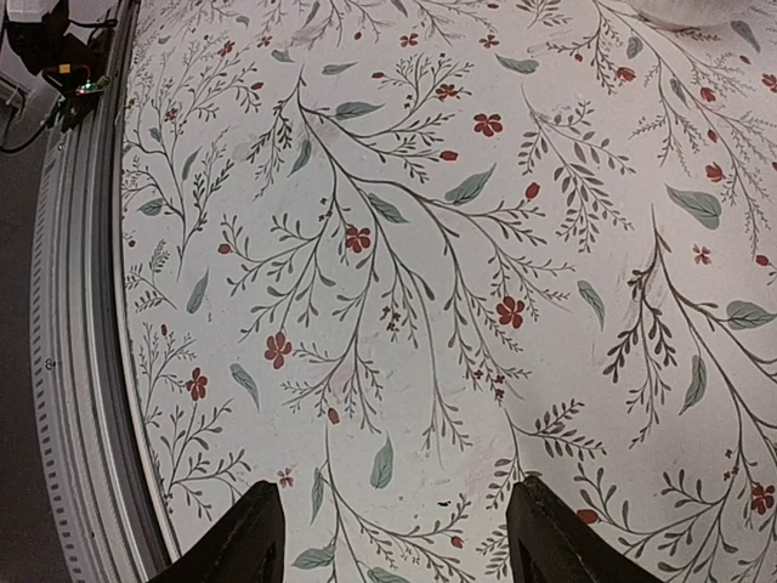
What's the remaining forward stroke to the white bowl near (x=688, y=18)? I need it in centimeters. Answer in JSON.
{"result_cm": 14.7}
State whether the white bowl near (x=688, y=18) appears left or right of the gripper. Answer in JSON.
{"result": "right"}
